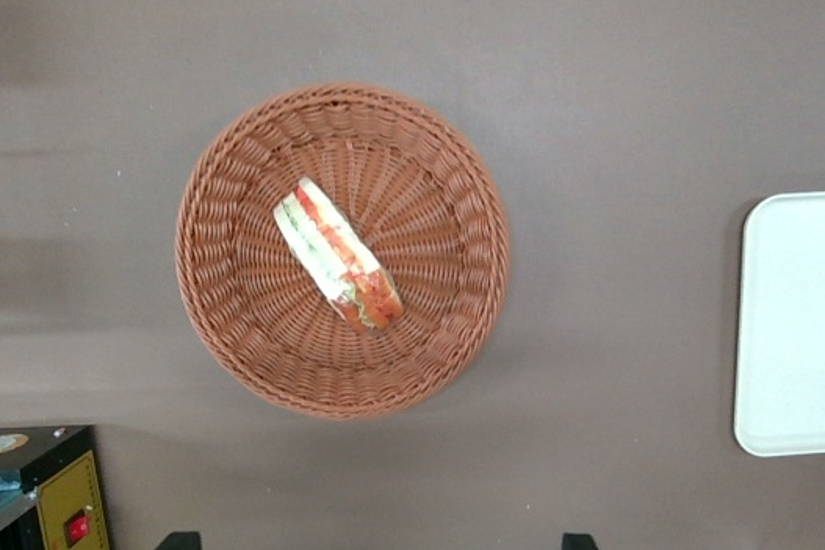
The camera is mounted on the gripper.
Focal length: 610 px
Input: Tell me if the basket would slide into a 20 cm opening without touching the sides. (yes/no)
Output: no
